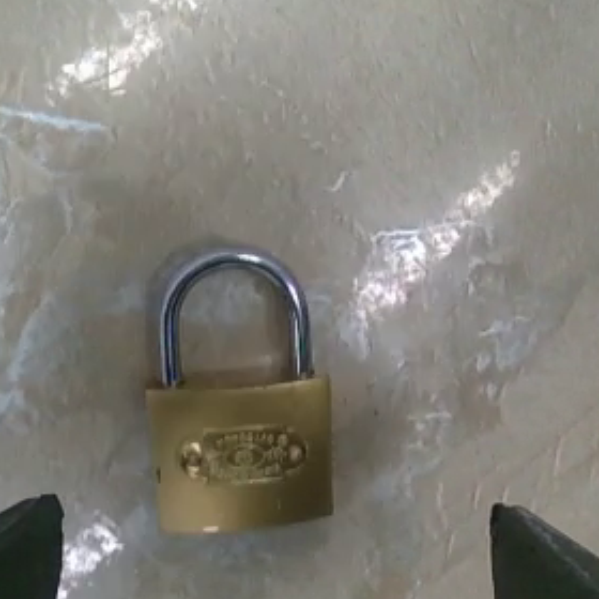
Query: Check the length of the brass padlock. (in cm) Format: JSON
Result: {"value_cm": 5.6}
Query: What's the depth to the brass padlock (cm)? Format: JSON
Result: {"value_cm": 16.7}
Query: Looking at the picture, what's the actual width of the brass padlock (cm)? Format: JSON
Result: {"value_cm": 3.6}
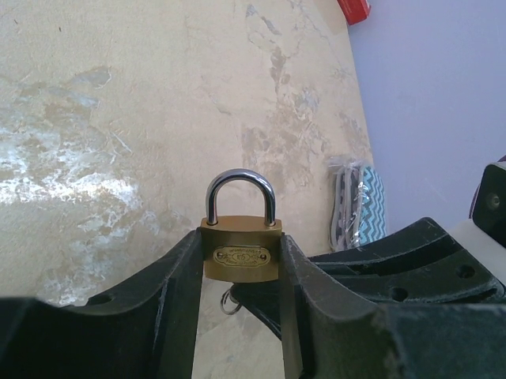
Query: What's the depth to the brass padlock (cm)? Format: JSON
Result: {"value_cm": 14.0}
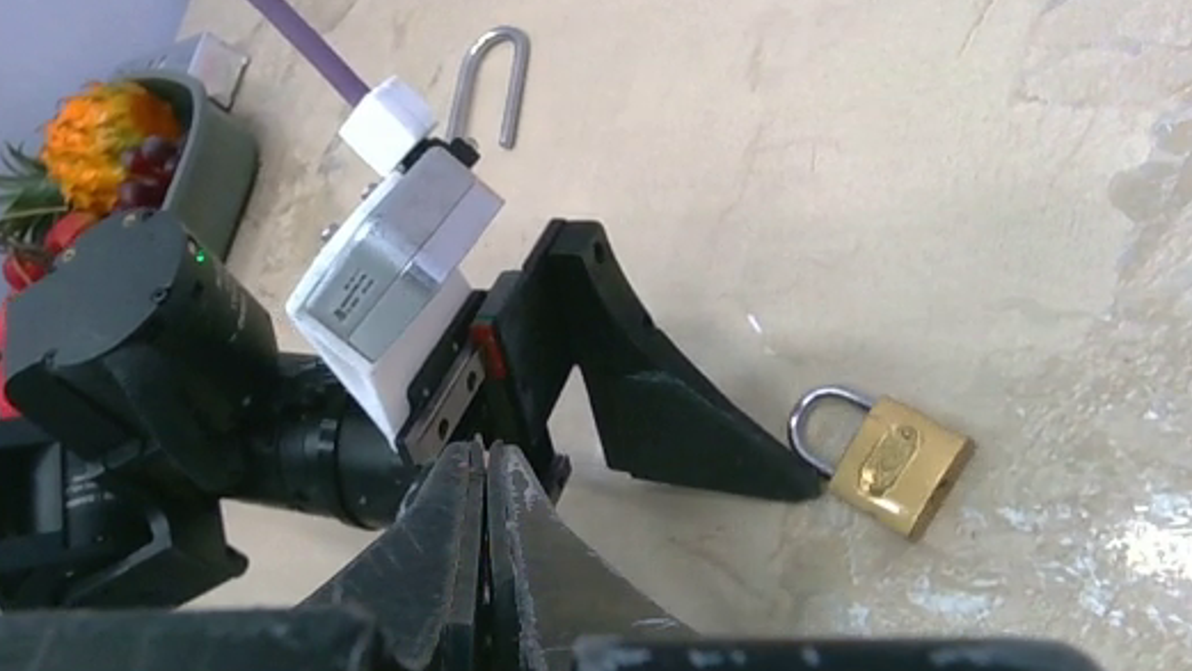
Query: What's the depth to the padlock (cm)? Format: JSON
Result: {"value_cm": 28.2}
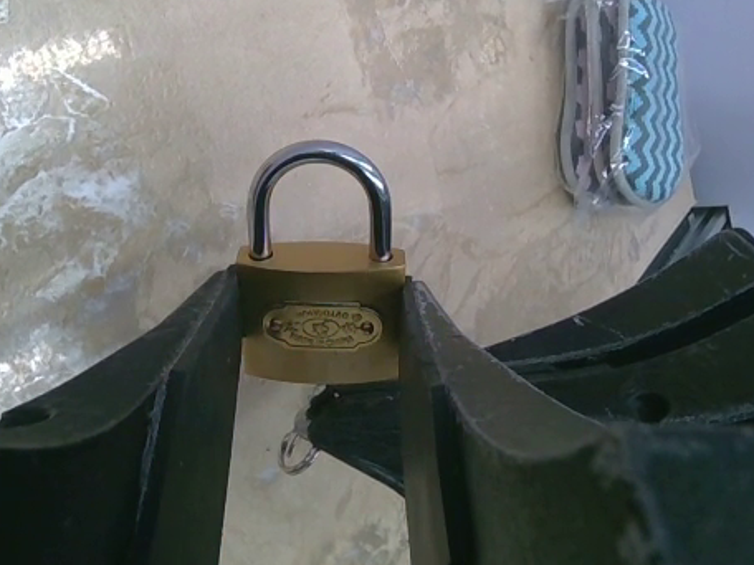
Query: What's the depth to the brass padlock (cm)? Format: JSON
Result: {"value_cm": 14.1}
